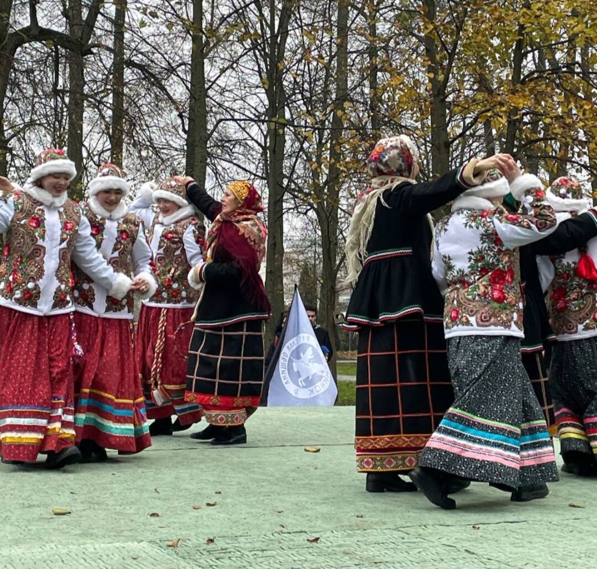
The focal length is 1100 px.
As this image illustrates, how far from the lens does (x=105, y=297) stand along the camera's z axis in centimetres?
715

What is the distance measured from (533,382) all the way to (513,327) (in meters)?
0.98

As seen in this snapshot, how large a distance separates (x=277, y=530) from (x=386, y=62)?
10.2m

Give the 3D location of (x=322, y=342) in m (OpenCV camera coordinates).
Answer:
(0.31, 0.75, 14.14)

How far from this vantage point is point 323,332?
46.5ft

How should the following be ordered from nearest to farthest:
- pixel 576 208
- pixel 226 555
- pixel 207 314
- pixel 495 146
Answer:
1. pixel 226 555
2. pixel 576 208
3. pixel 207 314
4. pixel 495 146

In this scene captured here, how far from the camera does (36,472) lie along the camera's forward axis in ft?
21.5

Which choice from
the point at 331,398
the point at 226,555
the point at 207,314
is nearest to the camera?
the point at 226,555

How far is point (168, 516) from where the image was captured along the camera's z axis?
5023mm

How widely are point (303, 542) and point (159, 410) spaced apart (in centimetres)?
457

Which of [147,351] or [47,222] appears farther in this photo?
[147,351]

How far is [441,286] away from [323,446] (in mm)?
2689

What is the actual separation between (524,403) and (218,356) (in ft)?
10.5

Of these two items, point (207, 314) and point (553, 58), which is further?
point (553, 58)

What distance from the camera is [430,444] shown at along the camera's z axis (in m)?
5.26

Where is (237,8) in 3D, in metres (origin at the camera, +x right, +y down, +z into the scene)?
(-0.78, -3.56, 14.14)

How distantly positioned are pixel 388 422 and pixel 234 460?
1732 millimetres

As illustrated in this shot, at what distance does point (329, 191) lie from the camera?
1603 centimetres

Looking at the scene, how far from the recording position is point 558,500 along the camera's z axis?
5727 millimetres

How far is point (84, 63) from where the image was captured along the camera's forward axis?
13586 mm

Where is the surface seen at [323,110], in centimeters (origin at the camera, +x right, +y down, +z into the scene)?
(35, -246, 1546)

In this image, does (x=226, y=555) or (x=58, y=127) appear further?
(x=58, y=127)

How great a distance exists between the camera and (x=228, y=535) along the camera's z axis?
4.54 metres
